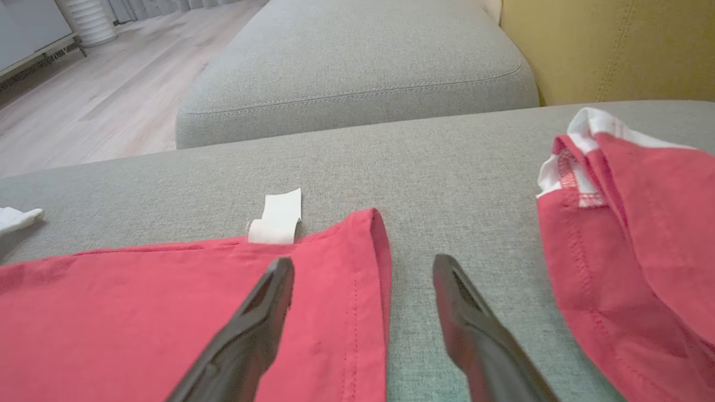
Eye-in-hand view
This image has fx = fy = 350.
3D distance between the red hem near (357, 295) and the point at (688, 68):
47 centimeters
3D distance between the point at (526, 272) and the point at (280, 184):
17 centimeters
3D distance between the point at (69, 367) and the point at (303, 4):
85 centimeters
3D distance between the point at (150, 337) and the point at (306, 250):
9 centimeters
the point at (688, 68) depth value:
38 centimeters
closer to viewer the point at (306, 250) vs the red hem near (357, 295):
the red hem near (357, 295)
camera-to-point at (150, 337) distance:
16 centimeters
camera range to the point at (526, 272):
17 centimeters
